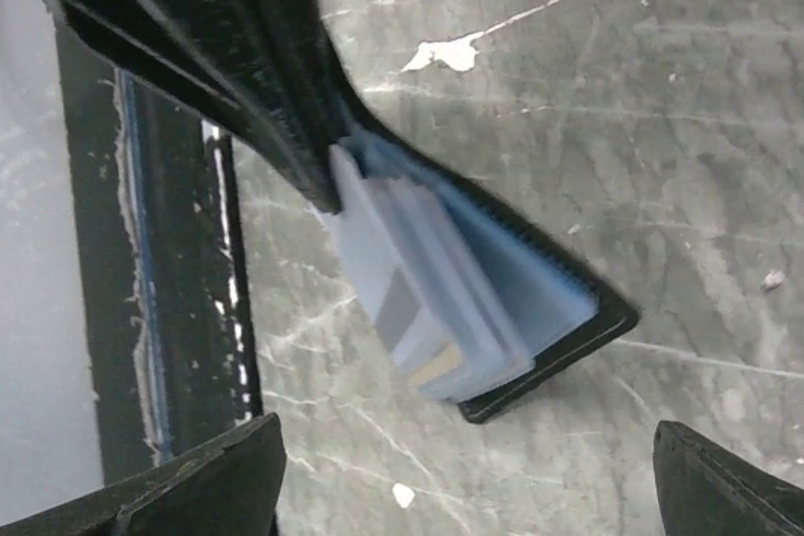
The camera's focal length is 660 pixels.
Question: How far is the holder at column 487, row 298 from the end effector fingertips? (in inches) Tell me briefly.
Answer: 1.4 in.

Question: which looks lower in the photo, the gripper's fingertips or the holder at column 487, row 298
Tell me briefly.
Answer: In the photo, the gripper's fingertips appear lower than the holder at column 487, row 298.

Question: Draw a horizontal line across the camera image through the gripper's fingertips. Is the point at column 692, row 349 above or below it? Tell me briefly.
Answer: In the camera image, the point at column 692, row 349 is above the gripper's fingertips.

